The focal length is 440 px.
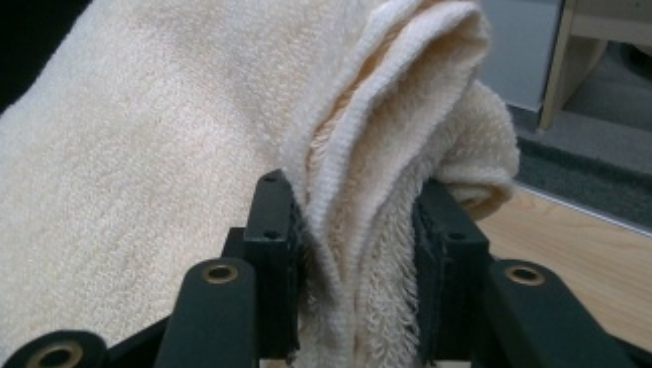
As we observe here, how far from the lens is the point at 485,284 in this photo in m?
0.072

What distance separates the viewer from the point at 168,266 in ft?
0.339

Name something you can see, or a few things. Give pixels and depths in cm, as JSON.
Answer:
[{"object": "towel", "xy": [355, 226], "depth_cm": 8.4}]

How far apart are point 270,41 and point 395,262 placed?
0.053 meters

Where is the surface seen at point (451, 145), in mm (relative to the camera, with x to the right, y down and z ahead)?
(25, -8, 90)

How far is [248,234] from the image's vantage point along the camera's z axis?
76 millimetres

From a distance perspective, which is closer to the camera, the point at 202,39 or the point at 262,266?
the point at 262,266

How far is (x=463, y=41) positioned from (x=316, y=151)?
3.3cm

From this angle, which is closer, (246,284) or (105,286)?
(246,284)

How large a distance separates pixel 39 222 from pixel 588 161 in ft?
4.744

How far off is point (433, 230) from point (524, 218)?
38.1 centimetres

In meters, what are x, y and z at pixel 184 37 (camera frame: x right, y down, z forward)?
(-0.037, -0.038, 0.112)

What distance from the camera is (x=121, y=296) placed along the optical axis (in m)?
0.103

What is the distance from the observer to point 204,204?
10.2 cm

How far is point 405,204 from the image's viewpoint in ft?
0.285

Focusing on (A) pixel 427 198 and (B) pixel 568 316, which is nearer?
(B) pixel 568 316

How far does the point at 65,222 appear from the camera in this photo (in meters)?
0.110

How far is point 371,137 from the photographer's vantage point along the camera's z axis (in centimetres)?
8.2
